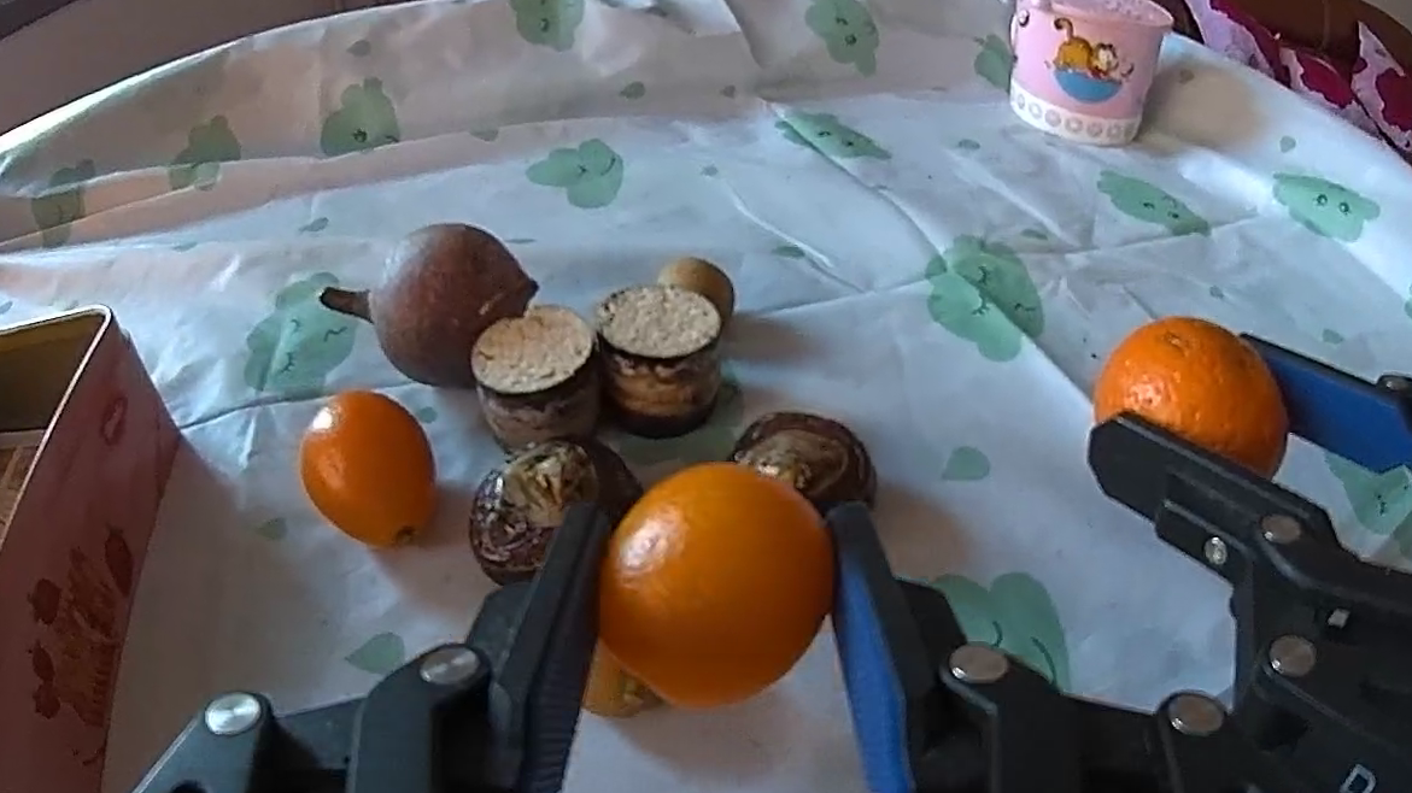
### Give me the width of the smooth orange seen at <719, 573>, please. Measure in mm. Answer in a sentence.
A gripper closing on the smooth orange seen at <719, 573> needs an opening of about 33 millimeters.

### Between the pink tin seen at <1087, 40> and the smooth orange seen at <719, 573>, what's closest to the camera? Answer in a sentence.
In the depth comparison of the pink tin seen at <1087, 40> and the smooth orange seen at <719, 573>, the closer one is the smooth orange.

### Estimate the distance that separates the pink tin seen at <1087, 40> and the smooth orange seen at <719, 573>. Measure in mm. Answer in a sentence.
The segment joining the pink tin seen at <1087, 40> and the smooth orange seen at <719, 573> has a length of 376 millimeters.

